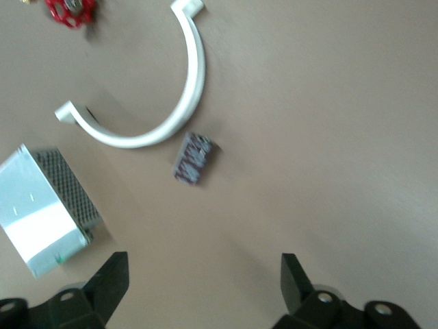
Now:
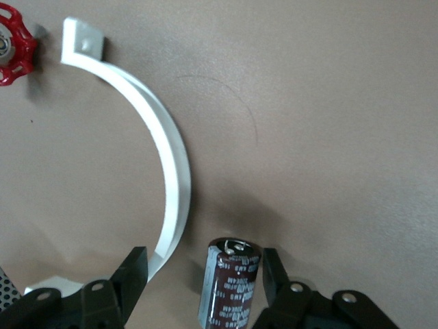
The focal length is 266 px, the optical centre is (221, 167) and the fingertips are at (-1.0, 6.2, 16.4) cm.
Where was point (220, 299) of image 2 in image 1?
[183, 158]
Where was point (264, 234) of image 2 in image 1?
[221, 136]
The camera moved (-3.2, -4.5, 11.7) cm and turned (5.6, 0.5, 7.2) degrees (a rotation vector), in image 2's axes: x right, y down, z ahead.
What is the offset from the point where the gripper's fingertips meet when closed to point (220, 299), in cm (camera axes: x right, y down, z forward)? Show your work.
In image 1: (183, 158)
Lens distortion: small
Without the rotation = (183, 158) rotated by (-5.6, -0.5, -7.2) degrees = (181, 189)
Shift in y = 189 - 299 = -110 px
Pixels from centre = 189 - 167 = 22 px
Depth = (focal length * move down - pixels from centre * move ahead) / shift = (266 * (-4.5) - 22 * 11.7) / (-110) = (-1197 - 257.4) / (-110) = -1454.4 / (-110) = 13.2 cm
Right of the camera = (x - centre x) * depth / focal length = (220 - 221) * 13.2 / 266 = 0.0 cm
Down from the camera = (y - centre y) * depth / focal length = (299 - 167) * 13.2 / 266 = 6.6 cm
From the fingertips = (right, down, depth) - fingertips = (0.0, 6.6, 13.2) - (-1.0, 6.2, 16.4) = (1.0, 0.4, -3.2) cm
Between the fingers? maybe
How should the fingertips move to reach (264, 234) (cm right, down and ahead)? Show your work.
In image 1: (221, 136)
Lens distortion: small
Without the rotation = (221, 136) rotated by (-5.6, -0.5, -7.2) degrees = (216, 162)
Shift in y = 162 - 234 = -72 px
Pixels from centre = 162 - 167 = -5 px
Depth = (focal length * move down - pixels from centre * move ahead) / shift = (266 * (-4.5) - (-5) * 11.7) / (-72) = (-1197 - (-58.5)) / (-72) = -1138.5 / (-72) = 15.8 cm
Right of the camera = (x - centre x) * depth / focal length = (264 - 221) * 15.8 / 266 = 2.6 cm
Down from the camera = (y - centre y) * depth / focal length = (234 - 167) * 15.8 / 266 = 4.0 cm
From the fingertips = (right, down, depth) - fingertips = (2.6, 4.0, 15.8) - (-1.0, 6.2, 16.4) = (3.6, -2.2, -0.6) cm
Between the fingers? no
